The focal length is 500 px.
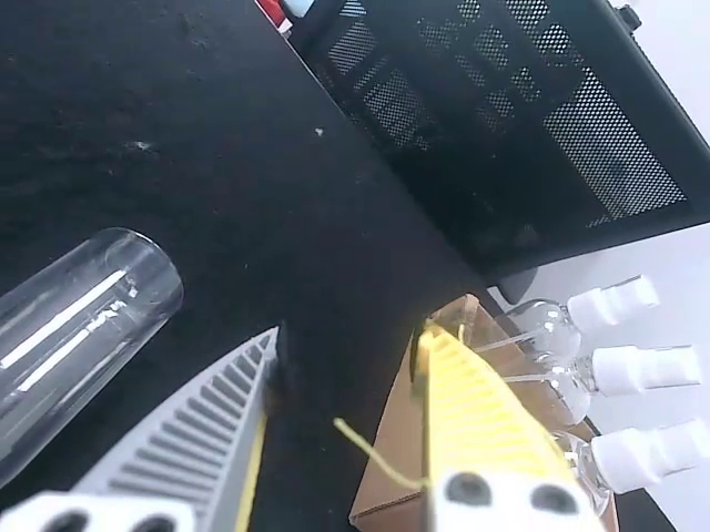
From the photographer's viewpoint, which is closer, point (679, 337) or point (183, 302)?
point (183, 302)

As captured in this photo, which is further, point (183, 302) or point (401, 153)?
point (401, 153)

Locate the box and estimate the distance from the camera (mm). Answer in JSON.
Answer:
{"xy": [399, 467], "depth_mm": 234}

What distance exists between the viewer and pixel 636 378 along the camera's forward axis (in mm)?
231

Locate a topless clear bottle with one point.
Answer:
[78,316]

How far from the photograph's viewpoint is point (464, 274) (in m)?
0.47

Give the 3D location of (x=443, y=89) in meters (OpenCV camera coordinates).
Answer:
(0.113, -0.193, 0.572)

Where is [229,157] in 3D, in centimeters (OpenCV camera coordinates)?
(-7.3, -6.5, 32.2)

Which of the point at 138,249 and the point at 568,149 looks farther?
the point at 568,149

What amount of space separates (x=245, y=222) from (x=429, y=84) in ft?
1.19

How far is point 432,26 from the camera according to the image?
53.7 cm

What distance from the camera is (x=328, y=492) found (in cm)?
24.3

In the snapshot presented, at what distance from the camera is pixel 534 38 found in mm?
487

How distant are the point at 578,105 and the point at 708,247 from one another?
109.5 centimetres

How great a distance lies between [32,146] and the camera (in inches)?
9.13

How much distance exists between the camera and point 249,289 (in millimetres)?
276

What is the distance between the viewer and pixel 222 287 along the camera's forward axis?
0.26 meters

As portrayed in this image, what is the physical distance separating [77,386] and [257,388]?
87 millimetres

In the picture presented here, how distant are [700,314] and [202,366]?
1356mm
